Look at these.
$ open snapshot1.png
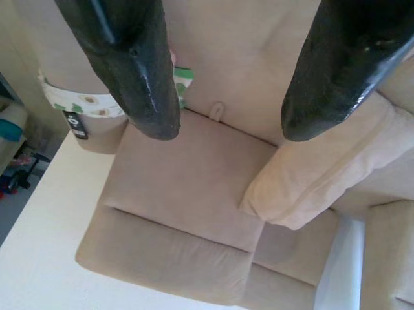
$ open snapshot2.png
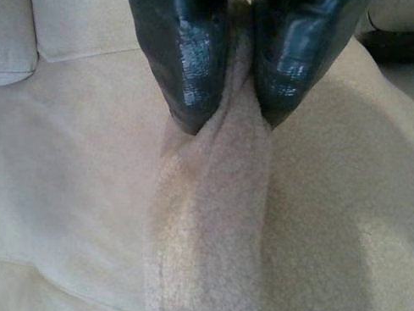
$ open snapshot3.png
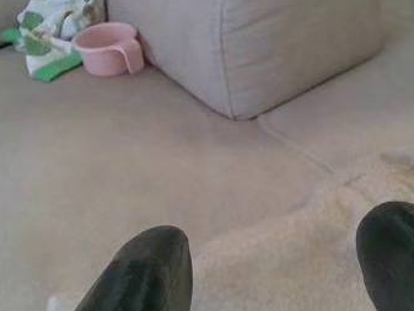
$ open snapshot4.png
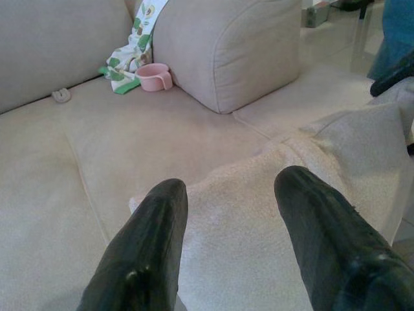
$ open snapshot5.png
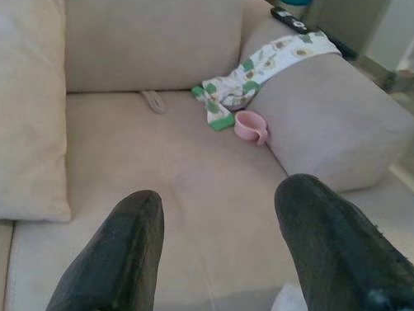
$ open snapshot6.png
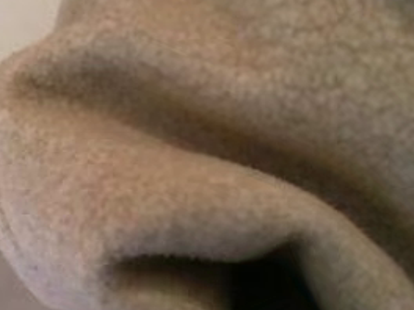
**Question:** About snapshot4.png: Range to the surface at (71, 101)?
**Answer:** 0.638 metres.

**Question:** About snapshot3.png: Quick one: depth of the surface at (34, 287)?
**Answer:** 0.371 metres.

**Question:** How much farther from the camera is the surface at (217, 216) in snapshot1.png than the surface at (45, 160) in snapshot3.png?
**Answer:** 0.440 metres.

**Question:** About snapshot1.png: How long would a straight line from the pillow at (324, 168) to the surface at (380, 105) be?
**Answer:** 0.207 metres.

